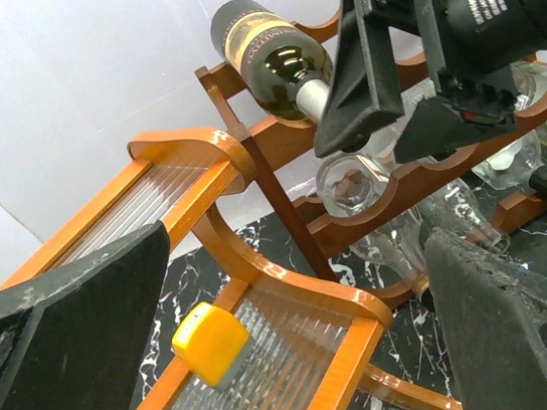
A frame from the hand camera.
**Treating the image as a 2D array with row 0 at the bottom, is the yellow block at pixel 212,336 in a lower-numbered row than the dark bottle at pixel 281,59?**
yes

**If the yellow block at pixel 212,336 switched sides relative to the gripper, would it end up on the camera's left?**
no

